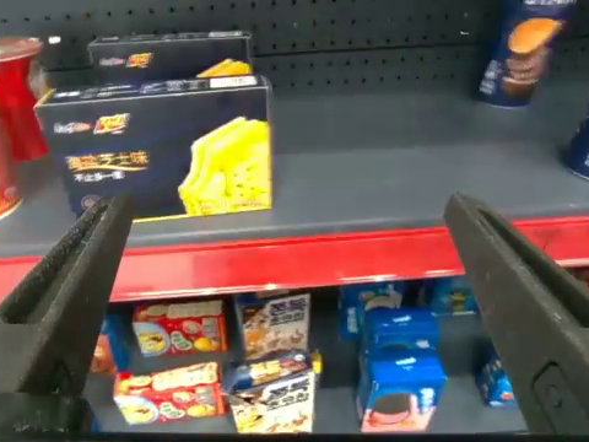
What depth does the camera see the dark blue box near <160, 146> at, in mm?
That's 283 mm.

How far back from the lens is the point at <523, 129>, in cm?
Somewhere near 46.5 cm.

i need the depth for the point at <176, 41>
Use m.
Its depth is about 0.377 m.

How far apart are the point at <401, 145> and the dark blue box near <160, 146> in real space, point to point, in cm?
Estimated: 25.8 cm.

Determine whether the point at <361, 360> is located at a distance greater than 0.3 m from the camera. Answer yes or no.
Yes

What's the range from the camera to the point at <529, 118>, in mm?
491 mm.

